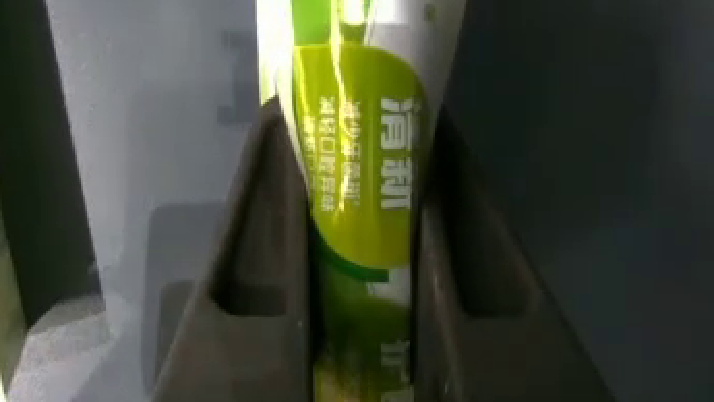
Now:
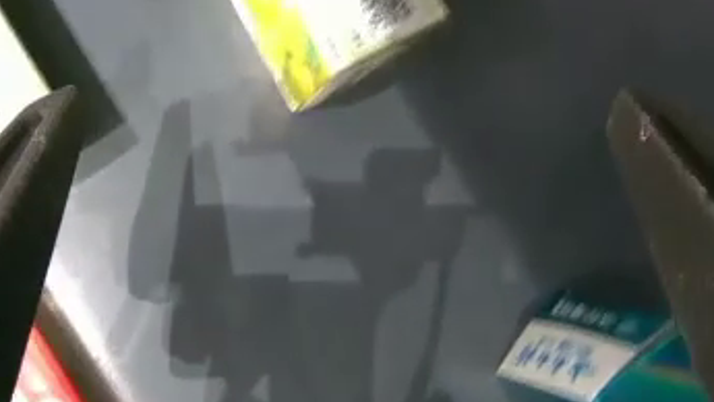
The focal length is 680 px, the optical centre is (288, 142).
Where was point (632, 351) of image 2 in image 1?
out of view
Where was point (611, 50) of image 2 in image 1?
[677, 367]
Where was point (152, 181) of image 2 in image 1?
[107, 392]
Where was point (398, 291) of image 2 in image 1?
out of view
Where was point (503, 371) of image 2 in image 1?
out of view
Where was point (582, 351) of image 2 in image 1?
out of view
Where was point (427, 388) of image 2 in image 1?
out of view
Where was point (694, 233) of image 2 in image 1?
on the gripper
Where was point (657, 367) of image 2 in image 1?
out of view
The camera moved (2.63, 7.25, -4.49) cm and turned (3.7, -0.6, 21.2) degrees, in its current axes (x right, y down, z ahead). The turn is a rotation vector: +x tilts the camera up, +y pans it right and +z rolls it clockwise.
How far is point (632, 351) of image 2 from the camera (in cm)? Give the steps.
In image 1: out of view, so can't triangulate
Estimated depth ≈ 19.1 cm
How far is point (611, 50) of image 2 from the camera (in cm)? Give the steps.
In image 1: (677, 367)
Lens distortion: small
With the camera's turn undone = (677, 367) rotated by (-3.7, 0.6, -21.2) degrees = (758, 255)
Disparity in y = 255 − 50 = 205 px
Pixels from centre = 255 − 142 = 113 px
Depth = (focal length × move down − pixels from centre × move ahead) ÷ disparity = (680 × 7.25 − 113 × (-4.49)) ÷ 205 = (4930 − (-507.37)) ÷ 205 = 5437.37 ÷ 205 = 26.5 cm
